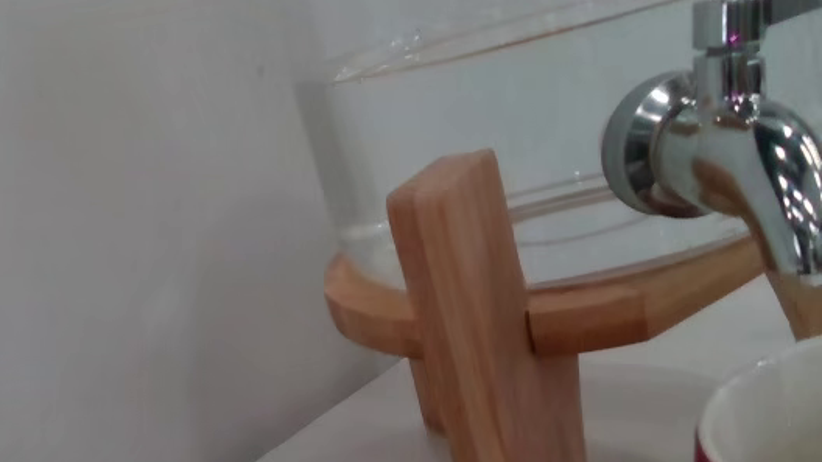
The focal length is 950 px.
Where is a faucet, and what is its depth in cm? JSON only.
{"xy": [730, 128], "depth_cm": 19.2}
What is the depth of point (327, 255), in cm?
46.5
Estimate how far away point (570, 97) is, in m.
0.22
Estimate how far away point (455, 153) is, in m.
0.24
